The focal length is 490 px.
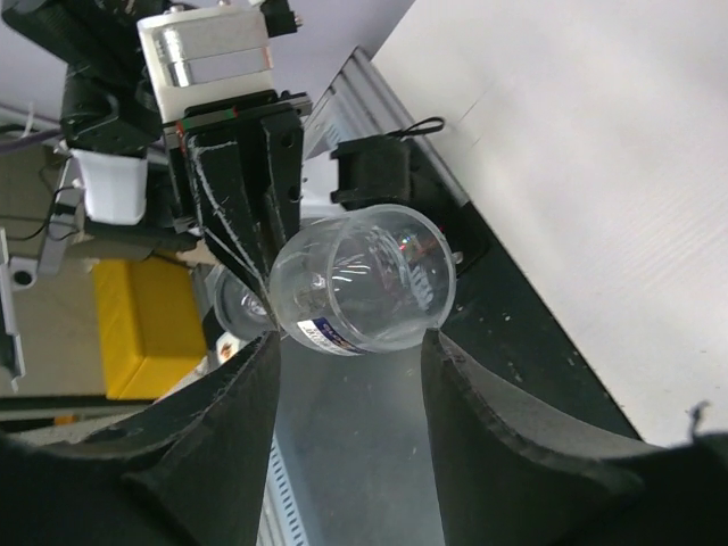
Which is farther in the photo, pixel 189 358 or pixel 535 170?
pixel 189 358

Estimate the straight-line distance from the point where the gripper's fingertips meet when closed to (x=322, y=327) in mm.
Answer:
25

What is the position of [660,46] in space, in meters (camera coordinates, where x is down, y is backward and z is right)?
(-0.204, -0.442, 0.266)

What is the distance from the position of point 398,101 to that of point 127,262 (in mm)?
2269

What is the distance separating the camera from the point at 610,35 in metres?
0.47

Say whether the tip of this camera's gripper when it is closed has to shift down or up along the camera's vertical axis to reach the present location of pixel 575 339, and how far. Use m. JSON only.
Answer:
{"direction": "down", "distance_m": 0.043}

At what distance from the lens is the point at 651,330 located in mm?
415

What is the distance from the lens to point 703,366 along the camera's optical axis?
0.39m

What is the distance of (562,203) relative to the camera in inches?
19.14

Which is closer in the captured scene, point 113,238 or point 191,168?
point 191,168

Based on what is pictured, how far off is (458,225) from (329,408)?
31.2 centimetres

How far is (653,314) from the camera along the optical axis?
0.41 metres

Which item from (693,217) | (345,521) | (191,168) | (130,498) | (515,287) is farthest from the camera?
(345,521)

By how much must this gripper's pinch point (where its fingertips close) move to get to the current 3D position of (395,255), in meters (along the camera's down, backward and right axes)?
(-0.025, -0.026, 0.015)

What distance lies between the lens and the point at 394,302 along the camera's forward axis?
174mm

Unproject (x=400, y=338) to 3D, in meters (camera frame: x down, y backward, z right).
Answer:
(0.023, -0.173, 0.013)

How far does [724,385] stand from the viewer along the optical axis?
37.4cm

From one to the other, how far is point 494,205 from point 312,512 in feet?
1.57

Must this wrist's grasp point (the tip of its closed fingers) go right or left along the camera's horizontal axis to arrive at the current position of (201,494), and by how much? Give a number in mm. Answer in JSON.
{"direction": "left", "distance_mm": 20}

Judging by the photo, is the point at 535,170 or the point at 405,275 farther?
the point at 535,170

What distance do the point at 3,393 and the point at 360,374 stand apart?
2.29 meters

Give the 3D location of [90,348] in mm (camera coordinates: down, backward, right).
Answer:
(403, -2576, -1459)

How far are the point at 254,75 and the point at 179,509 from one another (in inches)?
8.57

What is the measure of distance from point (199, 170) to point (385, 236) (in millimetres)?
117

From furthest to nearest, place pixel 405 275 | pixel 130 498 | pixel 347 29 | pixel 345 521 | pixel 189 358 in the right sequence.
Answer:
1. pixel 189 358
2. pixel 347 29
3. pixel 345 521
4. pixel 405 275
5. pixel 130 498

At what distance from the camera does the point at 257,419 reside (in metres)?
0.11

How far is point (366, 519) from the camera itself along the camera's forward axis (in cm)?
60.3
